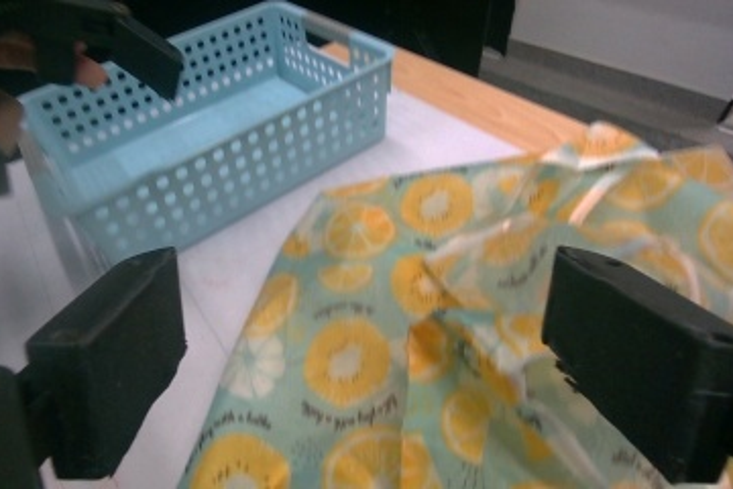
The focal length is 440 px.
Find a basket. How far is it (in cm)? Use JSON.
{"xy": [127, 186], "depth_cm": 29.4}
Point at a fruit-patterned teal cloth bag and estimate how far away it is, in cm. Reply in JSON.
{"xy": [393, 388], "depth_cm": 23.1}
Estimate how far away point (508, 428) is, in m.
0.199
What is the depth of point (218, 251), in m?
0.355
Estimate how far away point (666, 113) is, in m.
1.404
